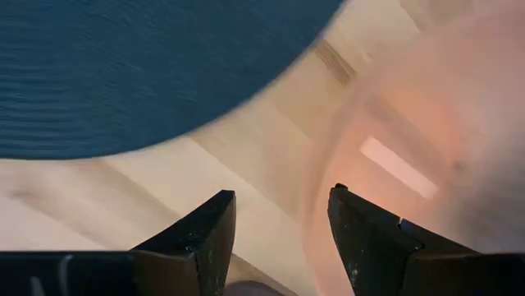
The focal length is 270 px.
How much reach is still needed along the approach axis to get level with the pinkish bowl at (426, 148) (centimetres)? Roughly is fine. 7 cm.
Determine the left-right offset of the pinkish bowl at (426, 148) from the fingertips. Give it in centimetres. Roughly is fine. Right 10 cm.
